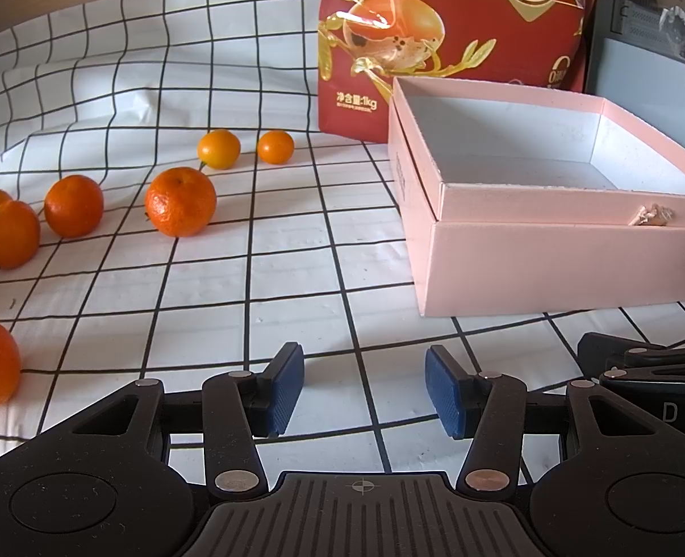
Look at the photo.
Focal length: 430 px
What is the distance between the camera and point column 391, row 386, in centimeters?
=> 16.6cm
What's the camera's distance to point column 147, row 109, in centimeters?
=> 32.9cm
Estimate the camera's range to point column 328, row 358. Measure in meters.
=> 0.179m
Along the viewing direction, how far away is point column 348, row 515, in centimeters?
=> 5.5cm
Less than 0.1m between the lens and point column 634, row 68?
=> no
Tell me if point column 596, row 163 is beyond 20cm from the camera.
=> yes
